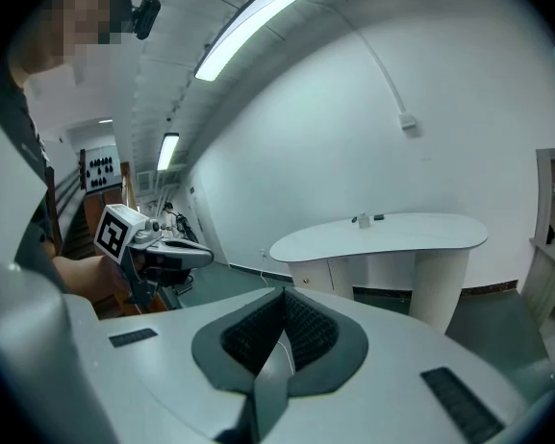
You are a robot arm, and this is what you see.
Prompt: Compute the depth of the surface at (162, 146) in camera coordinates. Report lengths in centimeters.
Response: 162.9 cm.

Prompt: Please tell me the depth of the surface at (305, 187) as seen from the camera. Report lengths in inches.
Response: 49.0 in.

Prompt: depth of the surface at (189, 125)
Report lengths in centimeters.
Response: 189.0 cm.

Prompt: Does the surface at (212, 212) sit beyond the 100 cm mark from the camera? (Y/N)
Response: Y.

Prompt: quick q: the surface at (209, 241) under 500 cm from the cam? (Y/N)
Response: Y.

